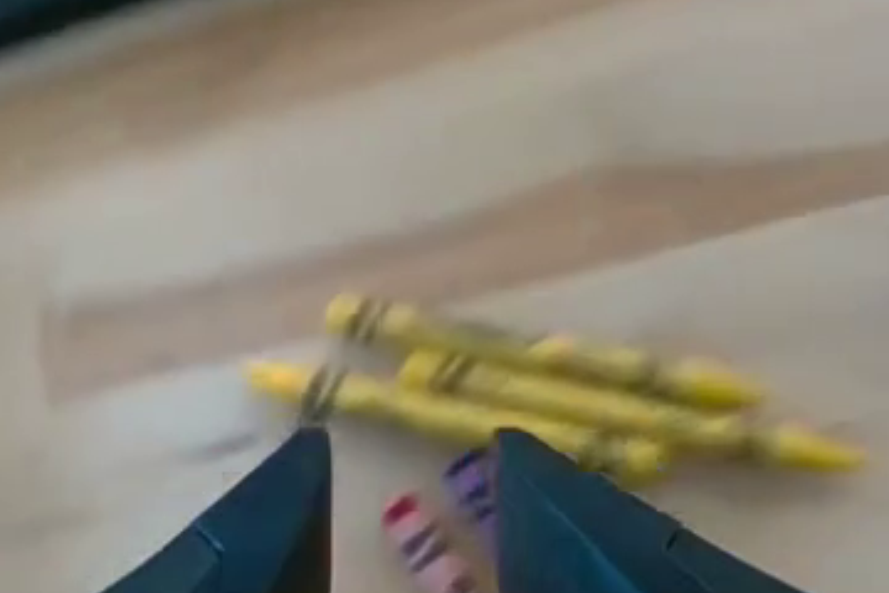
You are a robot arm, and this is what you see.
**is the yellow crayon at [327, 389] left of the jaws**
Yep.

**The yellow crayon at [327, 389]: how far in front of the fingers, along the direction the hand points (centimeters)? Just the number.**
7.2

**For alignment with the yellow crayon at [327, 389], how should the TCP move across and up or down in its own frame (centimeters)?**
left by 1.5, then down by 2.0

